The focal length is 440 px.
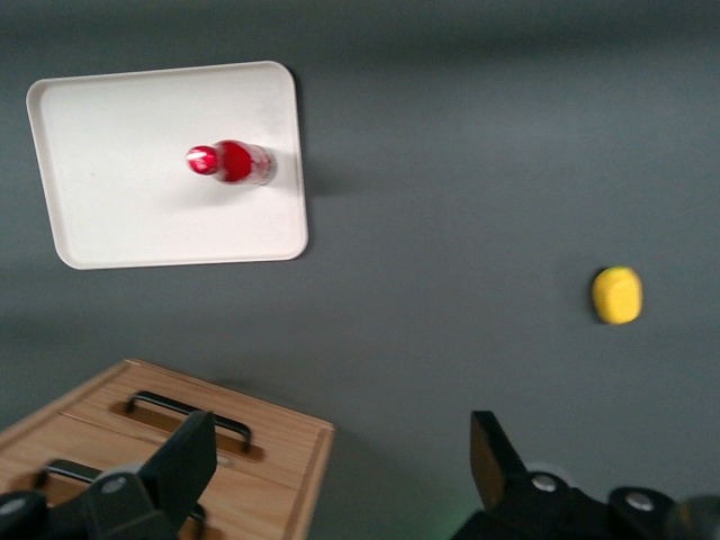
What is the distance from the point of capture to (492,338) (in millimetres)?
630

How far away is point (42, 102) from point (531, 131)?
2.209ft

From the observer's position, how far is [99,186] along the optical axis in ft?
2.033

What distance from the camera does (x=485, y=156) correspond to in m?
0.579

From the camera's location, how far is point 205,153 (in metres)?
0.426

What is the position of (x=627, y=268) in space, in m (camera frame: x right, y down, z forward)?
(0.364, -0.003, 0.598)

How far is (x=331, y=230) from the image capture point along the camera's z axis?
61.2cm

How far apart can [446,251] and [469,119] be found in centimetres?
17.8

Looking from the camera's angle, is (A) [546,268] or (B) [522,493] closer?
(B) [522,493]

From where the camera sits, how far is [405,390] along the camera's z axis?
655 millimetres

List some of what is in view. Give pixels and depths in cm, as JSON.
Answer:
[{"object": "coke bottle", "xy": [231, 162], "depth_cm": 45.9}, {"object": "cream-white tray", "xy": [124, 214], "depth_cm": 62.6}, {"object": "wooden two-drawer cabinet", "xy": [262, 489], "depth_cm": 49.2}]

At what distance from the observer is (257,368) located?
662mm

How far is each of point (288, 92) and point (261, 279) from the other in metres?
0.261

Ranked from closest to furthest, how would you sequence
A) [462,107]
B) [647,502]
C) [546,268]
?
1. [647,502]
2. [462,107]
3. [546,268]

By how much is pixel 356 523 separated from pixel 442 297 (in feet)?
1.340

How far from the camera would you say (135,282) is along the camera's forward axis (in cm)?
64.6

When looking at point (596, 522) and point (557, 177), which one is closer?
point (596, 522)

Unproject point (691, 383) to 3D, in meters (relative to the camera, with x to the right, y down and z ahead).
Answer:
(0.475, 0.165, 0.626)
